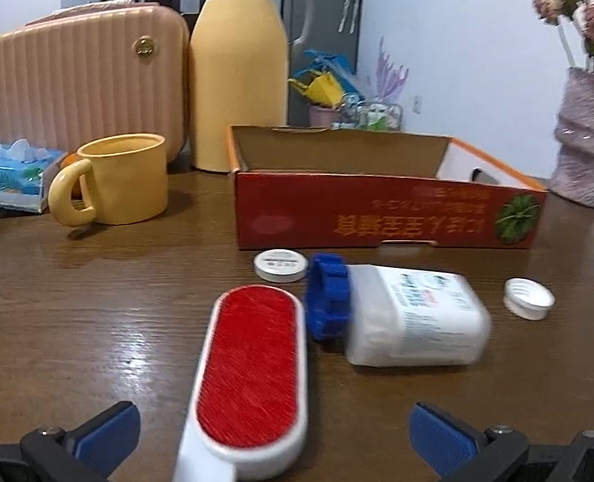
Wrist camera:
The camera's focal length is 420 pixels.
[request] Between the red-and-white lint brush located at (250,376) and the red cardboard box located at (386,201), which is further from where the shot was taken? Tell me briefly.
[reply] That's the red cardboard box.
[request] Tell me the distance from the viewpoint to the brown table located at (23,331). Give it in mm. A rough figure will do. Tell me briefly.
[reply] That's 249 mm.
[request] What's the range from the camera to the blue cap located at (329,298) (mm)? A rough figure will do. Tell me briefly.
[reply] About 238 mm.
[request] Answer this for the image: the yellow mug located at (117,187) closer to the camera than point (141,94)?
[reply] yes
[request] How far is the blue cap located at (329,298) located from the red cardboard box located at (386,201) (mm)? A rough figure will do. Tell me briefly.
[reply] 160 mm or so.
[request] Depth reading at point (442,299) (mm)? A rough figure will do. Tell me briefly.
[reply] It's roughly 241 mm from the lens.
